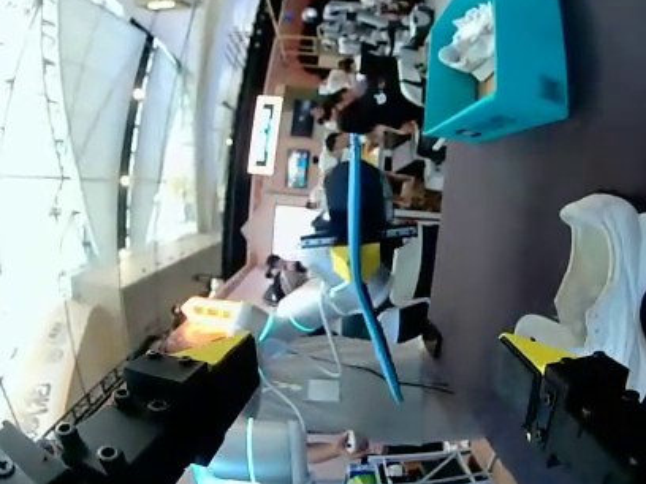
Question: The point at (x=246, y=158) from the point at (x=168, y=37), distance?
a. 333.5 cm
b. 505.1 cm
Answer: a

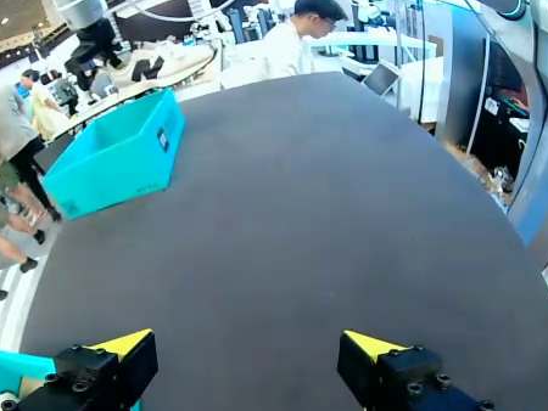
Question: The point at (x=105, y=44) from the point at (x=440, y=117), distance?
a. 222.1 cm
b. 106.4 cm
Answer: a

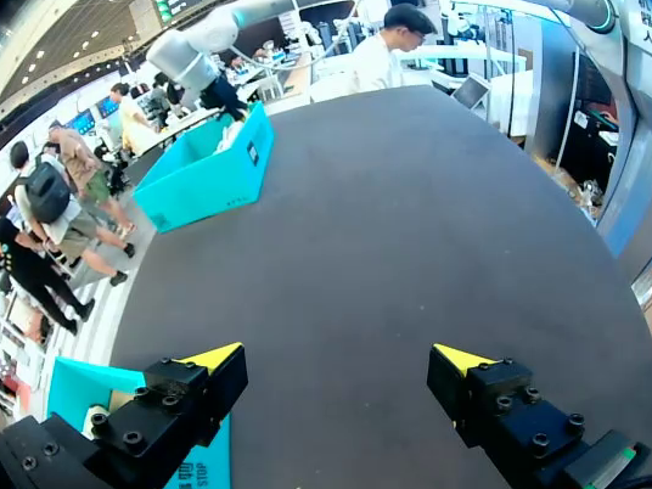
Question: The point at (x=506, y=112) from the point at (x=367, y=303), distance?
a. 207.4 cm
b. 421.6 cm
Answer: a

